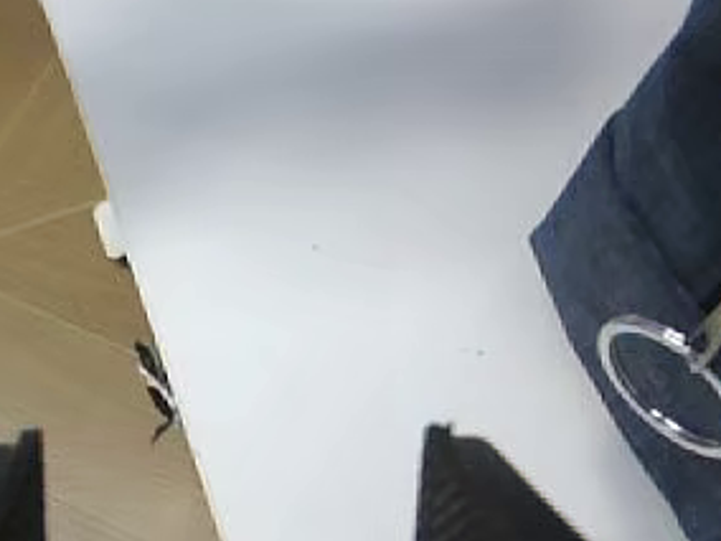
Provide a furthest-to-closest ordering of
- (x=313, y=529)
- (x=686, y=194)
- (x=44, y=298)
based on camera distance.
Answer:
(x=44, y=298) > (x=313, y=529) > (x=686, y=194)

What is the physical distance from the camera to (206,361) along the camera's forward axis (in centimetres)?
31.2

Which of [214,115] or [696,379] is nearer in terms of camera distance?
[696,379]

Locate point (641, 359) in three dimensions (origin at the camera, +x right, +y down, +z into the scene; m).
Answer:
(0.052, 0.017, 0.240)

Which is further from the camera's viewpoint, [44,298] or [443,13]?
[44,298]

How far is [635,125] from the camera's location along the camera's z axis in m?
0.21

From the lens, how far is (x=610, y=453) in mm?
302

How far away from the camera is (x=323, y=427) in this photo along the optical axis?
304mm

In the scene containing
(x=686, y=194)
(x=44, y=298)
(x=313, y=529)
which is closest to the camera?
(x=686, y=194)

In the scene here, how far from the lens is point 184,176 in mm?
337

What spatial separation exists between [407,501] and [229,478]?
0.04 meters

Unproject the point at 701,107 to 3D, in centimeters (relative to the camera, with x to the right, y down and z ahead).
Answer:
(5.0, -2.4, 19.2)

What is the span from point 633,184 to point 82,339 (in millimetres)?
951

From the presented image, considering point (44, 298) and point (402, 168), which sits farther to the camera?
point (44, 298)

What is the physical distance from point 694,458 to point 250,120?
0.16m

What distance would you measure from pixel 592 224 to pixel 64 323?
0.94 meters

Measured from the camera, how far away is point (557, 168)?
0.34 metres

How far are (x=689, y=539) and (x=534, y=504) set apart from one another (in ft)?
0.60

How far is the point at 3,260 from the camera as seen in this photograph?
3.787ft

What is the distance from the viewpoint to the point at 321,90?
350 millimetres

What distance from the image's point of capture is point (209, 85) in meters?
0.35

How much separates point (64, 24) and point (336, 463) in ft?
0.52

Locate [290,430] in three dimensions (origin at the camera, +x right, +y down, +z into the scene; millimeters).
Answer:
(-17, 39, 304)
